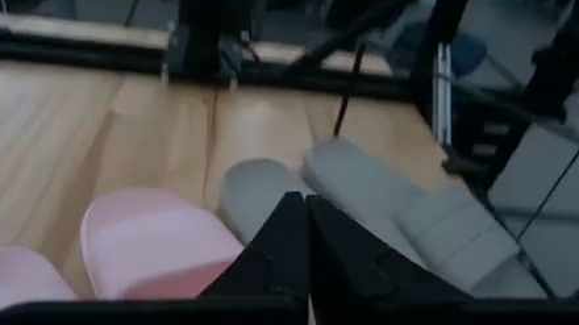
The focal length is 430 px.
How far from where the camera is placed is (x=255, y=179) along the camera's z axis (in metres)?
0.39

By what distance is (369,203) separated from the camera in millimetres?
392

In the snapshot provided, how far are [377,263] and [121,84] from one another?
63.4 centimetres

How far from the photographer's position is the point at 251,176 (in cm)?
38.8

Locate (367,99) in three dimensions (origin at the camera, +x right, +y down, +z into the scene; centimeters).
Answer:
(13.2, -10.8, 72.9)

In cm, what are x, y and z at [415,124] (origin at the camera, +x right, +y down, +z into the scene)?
(19.9, -6.1, 68.6)

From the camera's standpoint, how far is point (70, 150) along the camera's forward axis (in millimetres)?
488

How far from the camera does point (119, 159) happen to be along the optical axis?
49.0 centimetres

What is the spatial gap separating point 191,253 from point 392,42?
6.593 ft

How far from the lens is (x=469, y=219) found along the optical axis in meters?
0.35

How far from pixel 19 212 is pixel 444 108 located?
575 mm

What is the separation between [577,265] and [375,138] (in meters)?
1.68

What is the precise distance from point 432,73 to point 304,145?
26.1 centimetres

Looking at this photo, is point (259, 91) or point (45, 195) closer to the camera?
point (45, 195)

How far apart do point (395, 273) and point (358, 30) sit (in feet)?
2.06

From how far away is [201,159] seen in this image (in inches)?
20.39

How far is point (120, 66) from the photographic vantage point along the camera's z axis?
65.9 centimetres

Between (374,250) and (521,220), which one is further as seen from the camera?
(521,220)

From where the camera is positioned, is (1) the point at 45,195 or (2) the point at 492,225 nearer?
(2) the point at 492,225

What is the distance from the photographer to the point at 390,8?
63.6 cm

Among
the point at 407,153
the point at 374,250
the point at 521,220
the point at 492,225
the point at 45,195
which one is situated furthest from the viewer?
the point at 521,220

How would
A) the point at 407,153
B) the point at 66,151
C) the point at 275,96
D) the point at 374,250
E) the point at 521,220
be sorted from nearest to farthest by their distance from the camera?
the point at 374,250 < the point at 66,151 < the point at 407,153 < the point at 275,96 < the point at 521,220

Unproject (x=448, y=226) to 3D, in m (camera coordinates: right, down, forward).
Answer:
(0.120, 0.049, 0.333)
